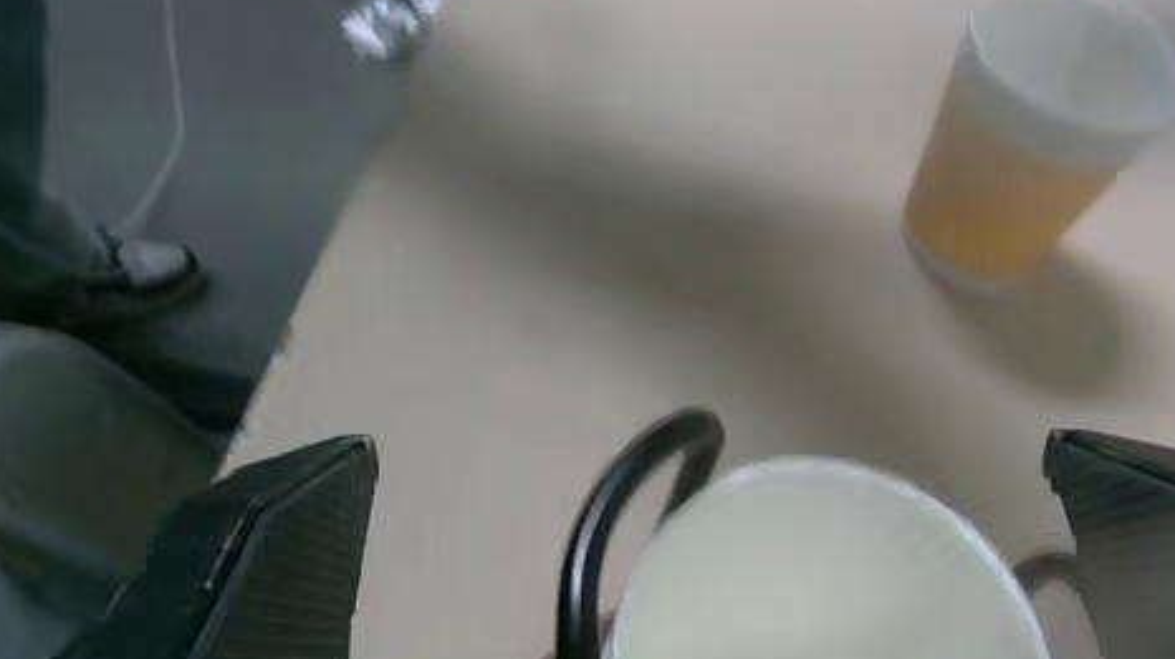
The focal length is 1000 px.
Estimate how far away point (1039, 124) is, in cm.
30.5
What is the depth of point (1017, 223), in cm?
33.7
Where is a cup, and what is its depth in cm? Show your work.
Location: (1067, 84)
Opposite edges: (954, 64), (1098, 198)
Size in the image = √((1098 − 954)² + (198 − 64)²) = 197 px
Real size ≈ 6.5 cm
Depth = focal length × real size ÷ size in the image = 1000 × 6.5 ÷ 197 = 33.0 cm
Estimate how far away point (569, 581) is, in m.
0.152
